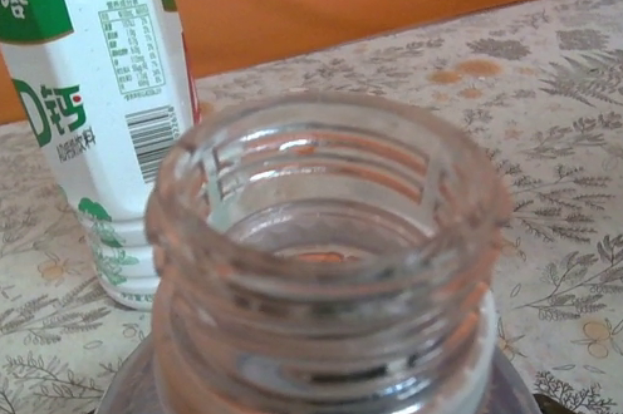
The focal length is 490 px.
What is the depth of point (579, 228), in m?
0.272
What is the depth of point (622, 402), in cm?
19.2
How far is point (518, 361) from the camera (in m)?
0.208
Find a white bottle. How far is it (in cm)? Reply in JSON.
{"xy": [94, 116], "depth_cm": 16.6}
